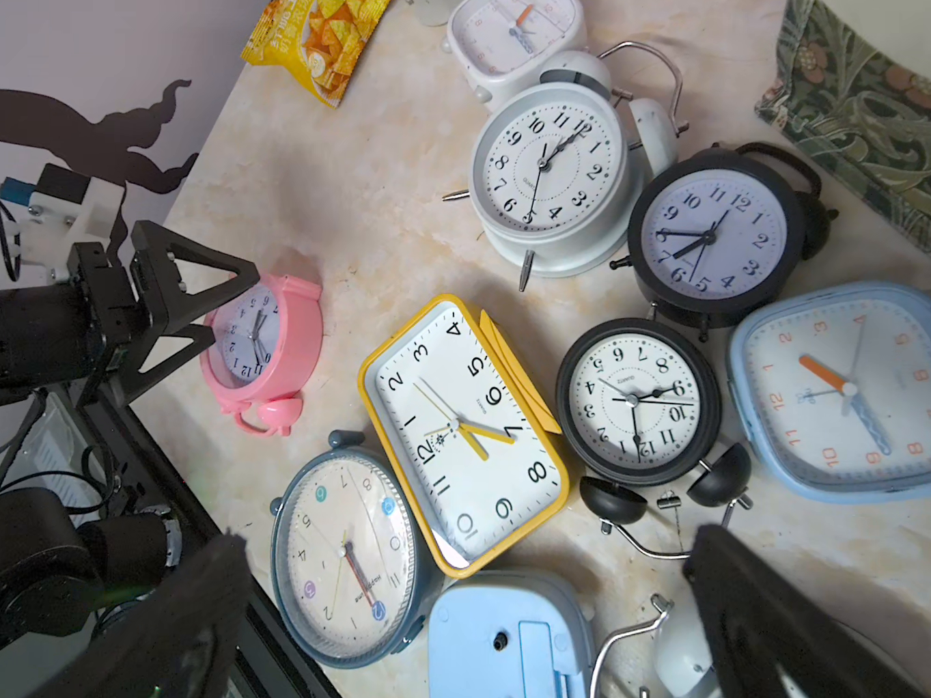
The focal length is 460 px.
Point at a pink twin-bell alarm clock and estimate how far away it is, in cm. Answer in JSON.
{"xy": [261, 361], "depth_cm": 39.1}
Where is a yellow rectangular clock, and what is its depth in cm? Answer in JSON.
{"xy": [461, 416], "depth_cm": 30.2}
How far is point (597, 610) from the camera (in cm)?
27.0
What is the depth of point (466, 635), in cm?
25.9
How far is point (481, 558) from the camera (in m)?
0.265
